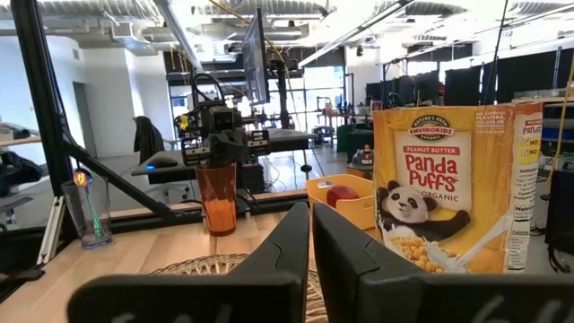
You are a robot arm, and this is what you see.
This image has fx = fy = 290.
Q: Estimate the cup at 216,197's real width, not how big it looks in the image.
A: 7.0 cm
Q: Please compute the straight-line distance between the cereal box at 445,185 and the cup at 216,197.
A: 44.8 cm
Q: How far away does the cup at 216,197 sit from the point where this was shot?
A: 63.2 cm
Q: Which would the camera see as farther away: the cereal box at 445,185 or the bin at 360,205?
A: the bin
